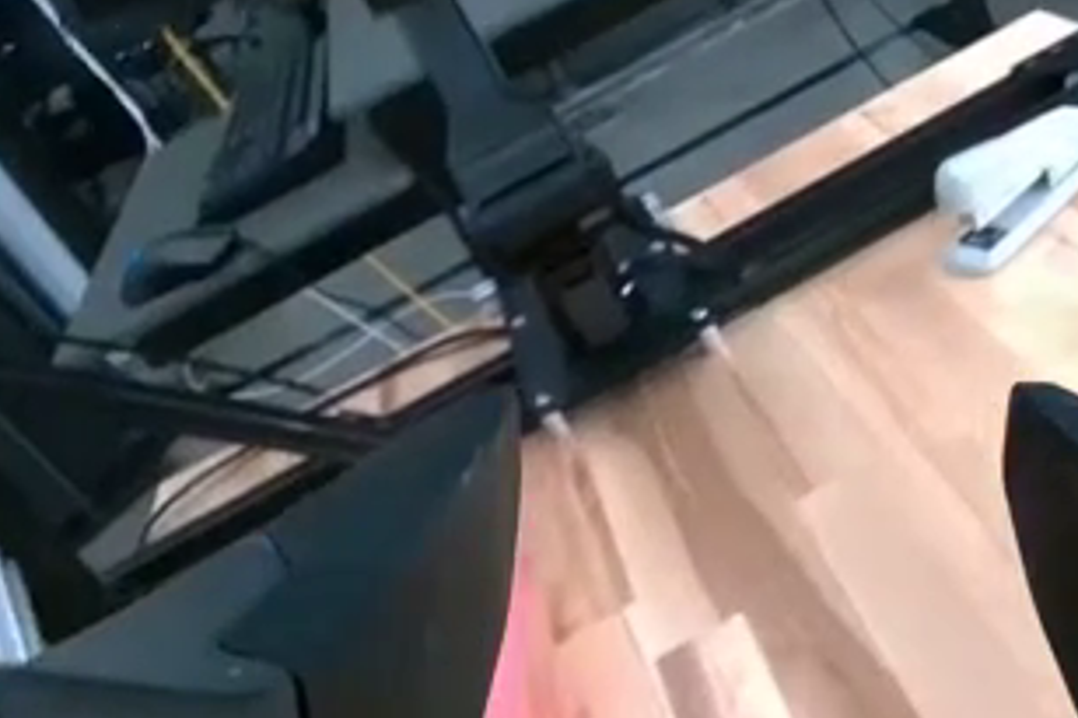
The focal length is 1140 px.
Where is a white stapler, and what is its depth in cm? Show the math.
Location: (1034, 183)
Opposite edges: (997, 133), (1043, 224)
Size in pixels = √((1043 - 997)² + (224 - 133)²) = 102 px
True size ≈ 5.8 cm
Distance = focal length × true size / size in pixels = 1140 × 5.8 / 102 = 64.8 cm
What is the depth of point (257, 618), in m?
0.062
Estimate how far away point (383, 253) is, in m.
1.045
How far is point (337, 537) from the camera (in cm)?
7.2
